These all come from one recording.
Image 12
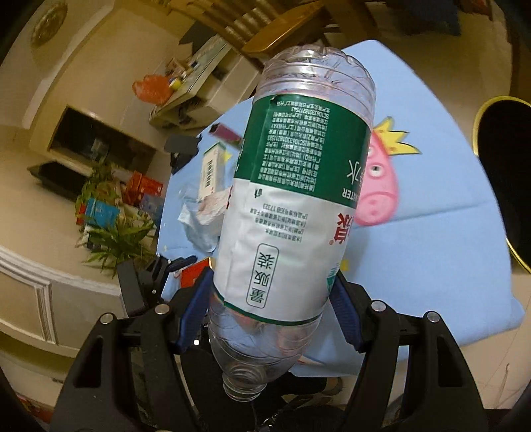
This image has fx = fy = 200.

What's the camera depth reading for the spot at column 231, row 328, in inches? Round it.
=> Around 4 inches
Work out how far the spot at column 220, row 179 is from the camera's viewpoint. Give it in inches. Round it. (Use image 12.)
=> Around 14 inches
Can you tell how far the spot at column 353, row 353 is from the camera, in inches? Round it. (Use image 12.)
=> Around 6 inches
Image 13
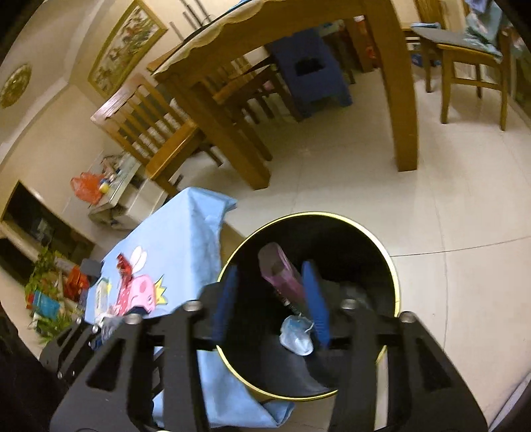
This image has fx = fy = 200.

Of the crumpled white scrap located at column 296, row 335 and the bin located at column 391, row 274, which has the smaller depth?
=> The bin
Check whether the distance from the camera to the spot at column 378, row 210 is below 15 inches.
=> No
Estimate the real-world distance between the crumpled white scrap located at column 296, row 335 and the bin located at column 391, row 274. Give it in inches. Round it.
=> Around 10 inches
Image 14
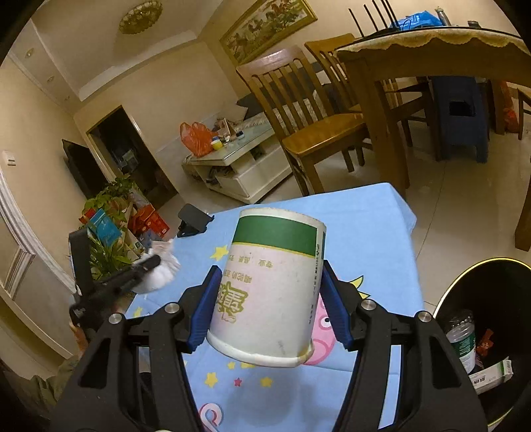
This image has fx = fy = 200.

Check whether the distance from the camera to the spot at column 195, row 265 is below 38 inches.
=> Yes
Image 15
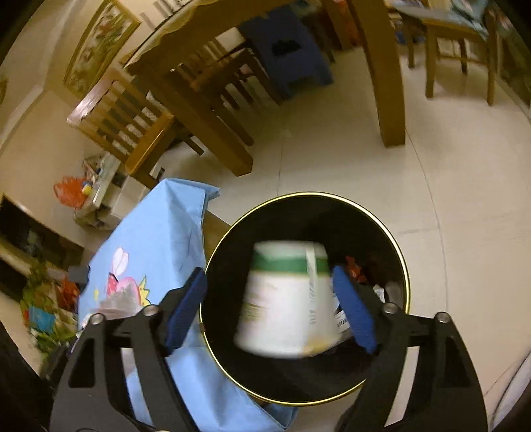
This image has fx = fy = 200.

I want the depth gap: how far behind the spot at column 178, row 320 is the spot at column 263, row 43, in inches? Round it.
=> Around 32 inches
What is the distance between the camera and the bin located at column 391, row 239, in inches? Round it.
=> Around 7 inches
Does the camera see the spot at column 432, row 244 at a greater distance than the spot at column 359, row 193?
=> No
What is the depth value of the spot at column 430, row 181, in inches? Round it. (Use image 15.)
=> Around 22 inches
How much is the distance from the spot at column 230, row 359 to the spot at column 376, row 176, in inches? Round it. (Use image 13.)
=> Around 33 inches
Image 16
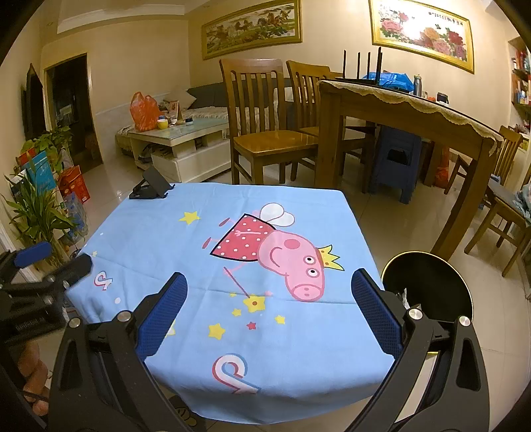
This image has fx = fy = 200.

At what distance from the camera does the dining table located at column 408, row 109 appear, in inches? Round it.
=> Around 22 inches
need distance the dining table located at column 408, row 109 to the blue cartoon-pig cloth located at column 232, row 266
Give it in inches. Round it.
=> Around 32 inches
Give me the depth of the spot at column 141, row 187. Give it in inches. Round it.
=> Around 22 inches
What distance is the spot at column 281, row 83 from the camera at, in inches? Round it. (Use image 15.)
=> Around 43 inches
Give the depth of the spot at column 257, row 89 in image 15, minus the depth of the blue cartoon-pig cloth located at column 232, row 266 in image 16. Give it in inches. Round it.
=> 46 inches
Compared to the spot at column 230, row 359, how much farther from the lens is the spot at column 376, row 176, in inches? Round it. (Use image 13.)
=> Around 22 inches
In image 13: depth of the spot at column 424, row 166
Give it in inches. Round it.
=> Around 26 inches
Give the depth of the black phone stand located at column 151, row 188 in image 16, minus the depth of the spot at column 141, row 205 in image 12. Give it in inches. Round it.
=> -38 inches
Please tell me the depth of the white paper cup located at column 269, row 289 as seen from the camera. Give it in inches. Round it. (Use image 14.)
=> Around 3 inches
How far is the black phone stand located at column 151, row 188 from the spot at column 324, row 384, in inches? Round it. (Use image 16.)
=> Around 25 inches
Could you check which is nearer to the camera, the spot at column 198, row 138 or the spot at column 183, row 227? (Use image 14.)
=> The spot at column 183, row 227
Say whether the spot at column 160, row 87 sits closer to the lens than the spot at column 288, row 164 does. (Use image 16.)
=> No
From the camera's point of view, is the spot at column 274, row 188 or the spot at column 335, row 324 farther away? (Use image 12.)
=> The spot at column 335, row 324
